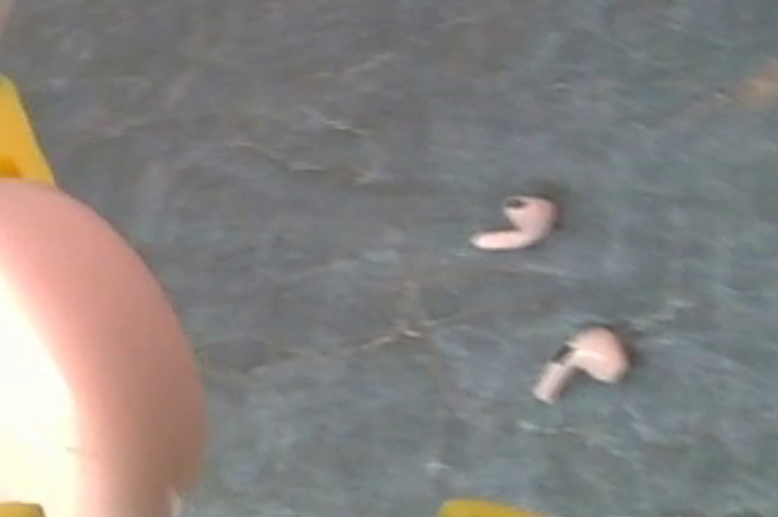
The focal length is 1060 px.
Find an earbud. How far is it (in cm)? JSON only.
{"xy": [593, 351], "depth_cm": 32.1}
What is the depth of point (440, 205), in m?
0.399
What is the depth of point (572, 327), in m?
0.341
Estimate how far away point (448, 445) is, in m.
0.361
